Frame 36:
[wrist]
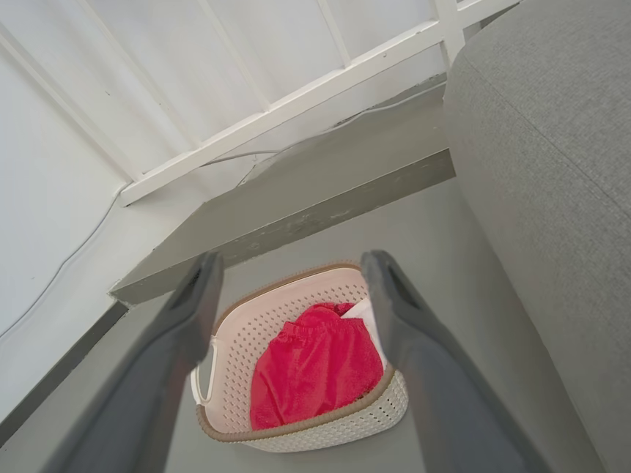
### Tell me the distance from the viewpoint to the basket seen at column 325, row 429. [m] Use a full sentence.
The basket seen at column 325, row 429 has a depth from the camera of 0.430 m.

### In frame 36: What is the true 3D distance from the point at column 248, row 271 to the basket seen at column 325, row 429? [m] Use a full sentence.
Measured in 3D, the distance from the point at column 248, row 271 to the basket seen at column 325, row 429 is 0.480 m.

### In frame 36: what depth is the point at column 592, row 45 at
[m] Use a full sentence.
The camera is separated from the point at column 592, row 45 by 0.292 m.

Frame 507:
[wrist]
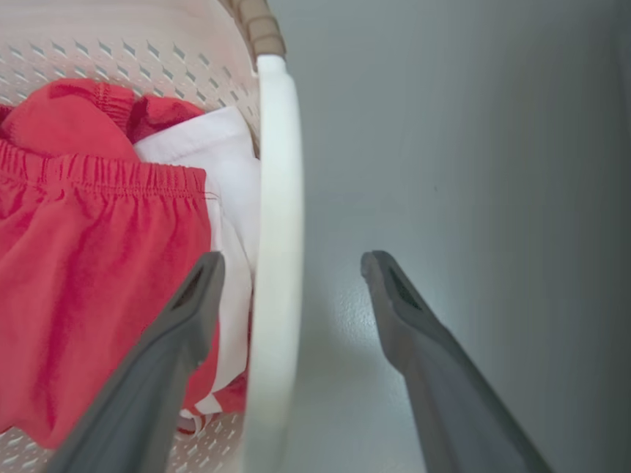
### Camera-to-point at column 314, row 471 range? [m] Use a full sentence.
The camera sees the point at column 314, row 471 at a depth of 0.203 m.

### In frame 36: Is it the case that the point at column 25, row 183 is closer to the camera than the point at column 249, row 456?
no

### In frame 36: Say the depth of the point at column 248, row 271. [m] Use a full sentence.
The point at column 248, row 271 lies at roughly 0.855 m from the camera.

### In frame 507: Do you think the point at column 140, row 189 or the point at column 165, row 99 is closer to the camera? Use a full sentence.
Of the point at column 140, row 189 and the point at column 165, row 99, the lower depth value goes to the point at column 140, row 189.

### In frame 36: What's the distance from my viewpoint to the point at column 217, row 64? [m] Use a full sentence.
The point at column 217, row 64 lies at roughly 0.938 m from the camera.

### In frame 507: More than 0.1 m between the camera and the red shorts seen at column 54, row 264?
yes

